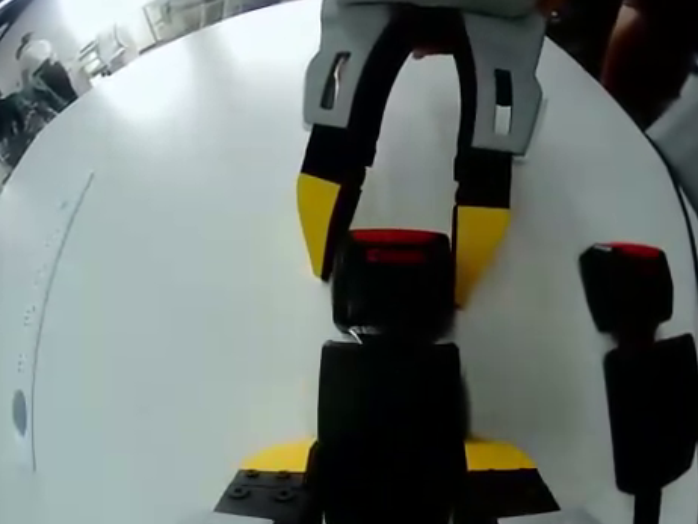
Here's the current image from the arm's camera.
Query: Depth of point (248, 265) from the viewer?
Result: 16.7 centimetres
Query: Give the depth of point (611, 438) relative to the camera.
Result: 9.7 centimetres
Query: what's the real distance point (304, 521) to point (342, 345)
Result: 6.6 centimetres
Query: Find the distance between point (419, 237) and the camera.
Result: 12.8 centimetres
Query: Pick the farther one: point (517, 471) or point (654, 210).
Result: point (654, 210)
